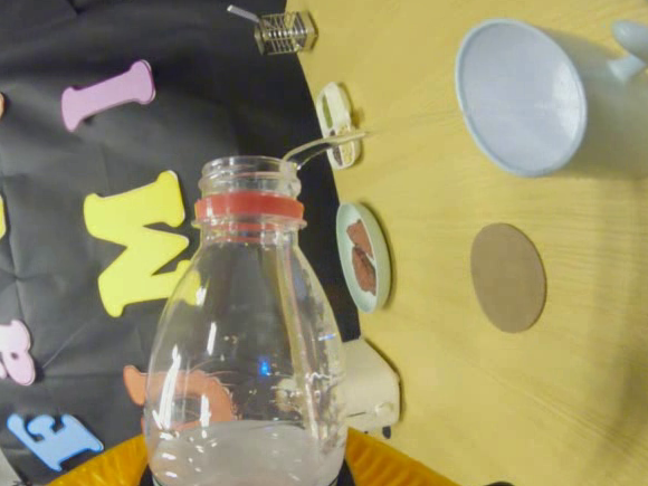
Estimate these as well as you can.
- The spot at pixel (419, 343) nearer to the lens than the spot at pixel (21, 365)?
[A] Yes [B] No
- A
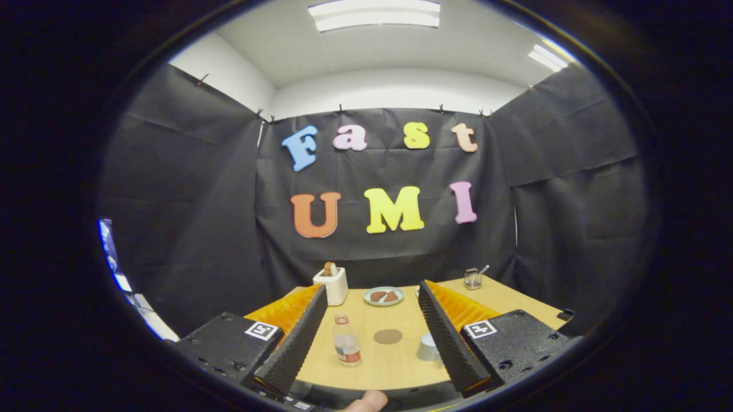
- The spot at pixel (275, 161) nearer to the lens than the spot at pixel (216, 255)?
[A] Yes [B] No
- B
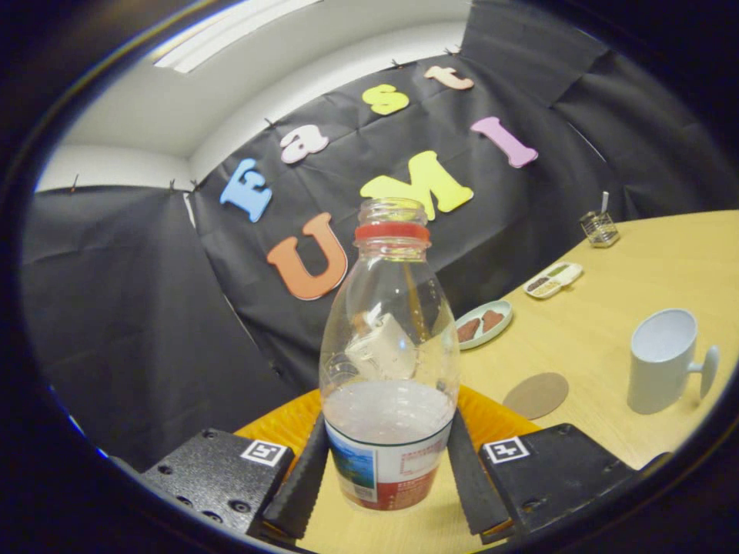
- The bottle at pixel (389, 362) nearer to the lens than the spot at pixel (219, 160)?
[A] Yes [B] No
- A
